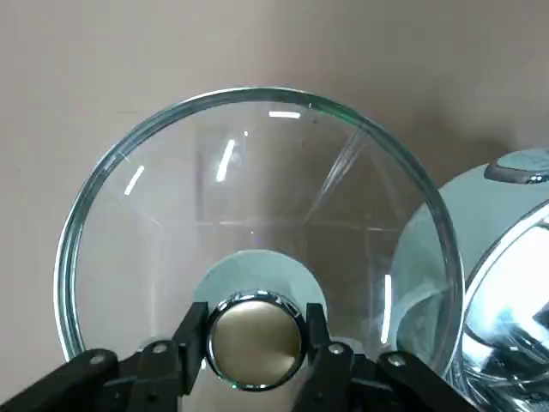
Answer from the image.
(1) nearer the camera? point (x=280, y=299) or point (x=135, y=321)
Solution: point (x=280, y=299)
(2) Which is closest to the camera between point (x=346, y=99) and point (x=211, y=340)?
Solution: point (x=211, y=340)
(3) Give the depth of point (x=161, y=32) relative to the camera. Give it in cm.
Solution: 31.4
